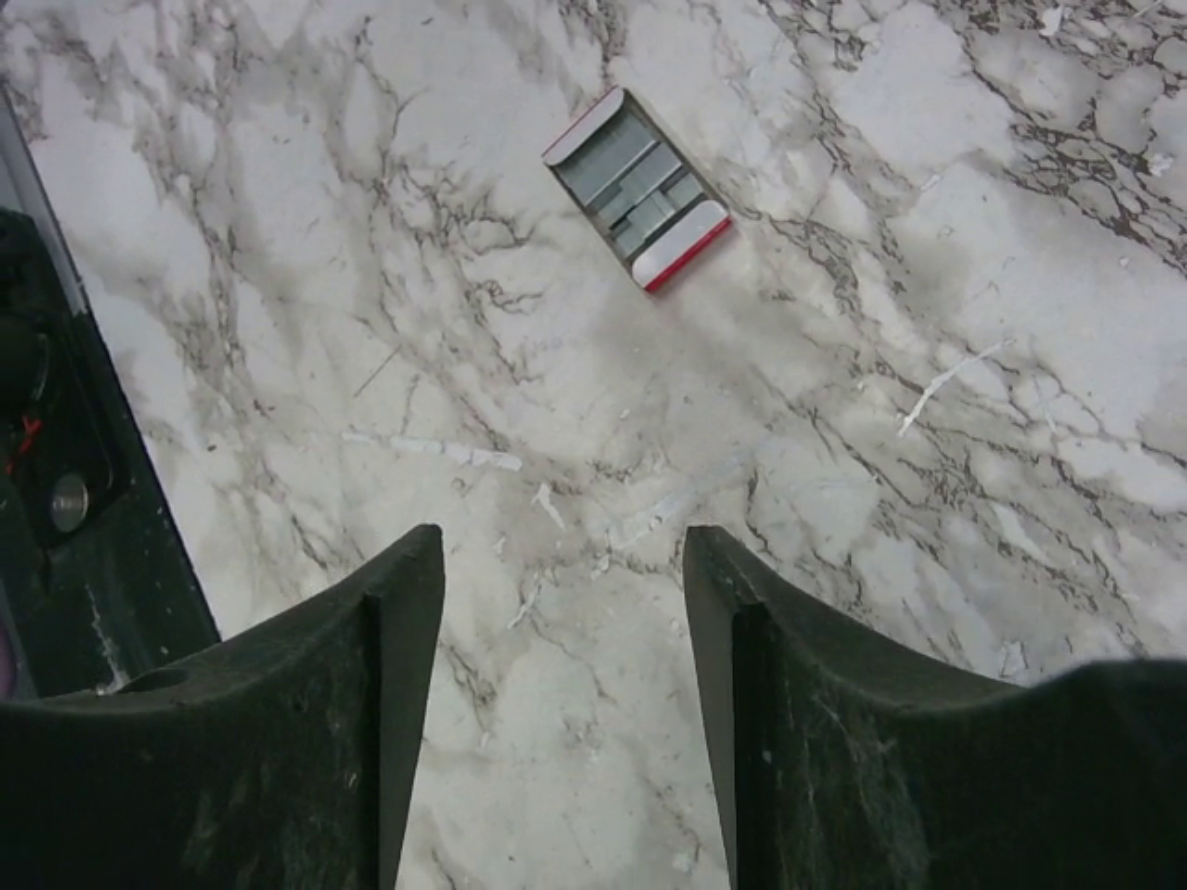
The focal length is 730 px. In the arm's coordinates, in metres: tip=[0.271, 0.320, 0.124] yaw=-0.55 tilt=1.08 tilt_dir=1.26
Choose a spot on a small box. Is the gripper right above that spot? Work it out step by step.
Small box: pixel (633, 184)
Where the gripper would land: (701, 545)
Offset right in the picture ≈ -0.019 m
Offset up in the picture ≈ 0.132 m
Picture right, in the arm's axes = (cos(yaw), sin(yaw)) = (cos(-0.55), sin(-0.55)) = (0.853, -0.523)
Picture up, in the arm's axes = (-sin(yaw), cos(yaw)) = (0.523, 0.853)
Move = offset right × picture right + offset up × picture up = -0.019 × (0.853, -0.523) + 0.132 × (0.523, 0.853) = (0.053, 0.123) m
New position = tip + move = (0.271, 0.320) + (0.053, 0.123) = (0.324, 0.443) m
Distance to move = √(0.053² + 0.123²) = 0.134 m
Lined up (within 0.02 m)? 0.134 ≥ 0.02, so no
